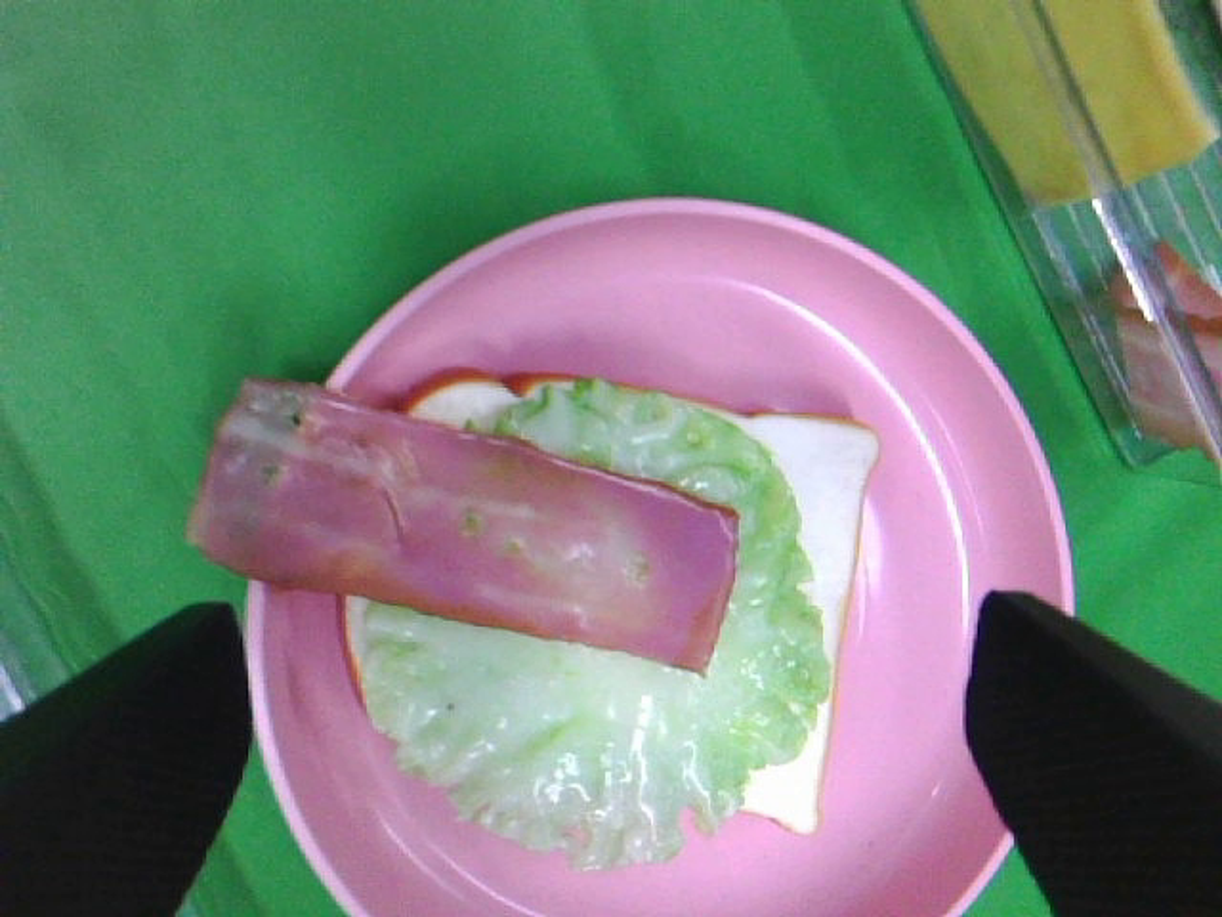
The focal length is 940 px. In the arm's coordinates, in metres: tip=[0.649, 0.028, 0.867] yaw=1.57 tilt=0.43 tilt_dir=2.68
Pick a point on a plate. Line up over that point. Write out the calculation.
Plate: at (936, 402)
Where the gripper would land: (510, 559)
Offset right in the image ≈ 0.119 m
Offset up in the image ≈ 0.040 m
Image right, in the arm's axes = (cos(yaw), sin(yaw)) = (cos(1.57), sin(1.57)) = (0.001, 1.000)
Image up, in the arm's axes = (-sin(yaw), cos(yaw)) = (-1.000, 0.001)
Move = offset right × image right + offset up × image up = 0.119 × (0.001, 1.000) + 0.040 × (-1.000, 0.001) = (-0.040, 0.119) m
Goal = tip + move = (0.649, 0.028) + (-0.040, 0.119) = (0.609, 0.147) m
Distance to move = √((-0.040)² + 0.119²) = 0.126 m
Lined up to begin with (within 0.02 m)? 0.126 ≥ 0.02, so no
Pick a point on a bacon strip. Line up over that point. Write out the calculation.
Bacon strip: at (468, 526)
Where the gripper would land: (510, 559)
Offset right in the image ≈ -0.010 m
Offset up in the image ≈ 0.008 m
Image right, in the arm's axes = (cos(yaw), sin(yaw)) = (cos(1.57), sin(1.57)) = (0.001, 1.000)
Image up, in the arm's axes = (-sin(yaw), cos(yaw)) = (-1.000, 0.001)
Move = offset right × image right + offset up × image up = -0.010 × (0.001, 1.000) + 0.008 × (-1.000, 0.001) = (-0.008, -0.010) m
Goal = tip + move = (0.649, 0.028) + (-0.008, -0.010) = (0.641, 0.018) m
Distance to move = √((-0.008)² + (-0.010)²) = 0.013 m
Lined up to begin with (within 0.02 m)? 0.013 < 0.02, so yes
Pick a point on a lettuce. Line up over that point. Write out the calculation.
Lettuce: at (611, 734)
Where the gripper would land: (510, 559)
Offset right in the image ≈ 0.027 m
Offset up in the image ≈ -0.044 m
Image right, in the arm's axes = (cos(yaw), sin(yaw)) = (cos(1.57), sin(1.57)) = (0.001, 1.000)
Image up, in the arm's axes = (-sin(yaw), cos(yaw)) = (-1.000, 0.001)
Move = offset right × image right + offset up × image up = 0.027 × (0.001, 1.000) + (-0.044) × (-1.000, 0.001) = (0.044, 0.027) m
Goal = tip + move = (0.649, 0.028) + (0.044, 0.027) = (0.693, 0.055) m
Distance to move = √(0.044² + 0.027²) = 0.052 m
Lined up to begin with (within 0.02 m)? 0.052 ≥ 0.02, so no
